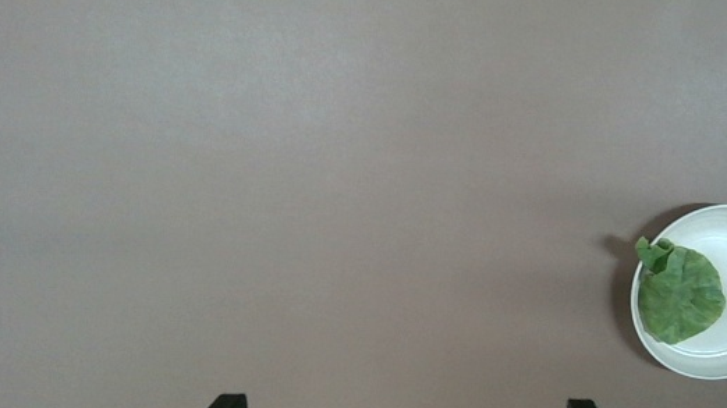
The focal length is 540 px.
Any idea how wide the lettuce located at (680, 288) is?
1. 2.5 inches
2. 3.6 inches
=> 2.
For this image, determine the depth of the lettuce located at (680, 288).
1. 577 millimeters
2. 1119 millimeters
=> 1.
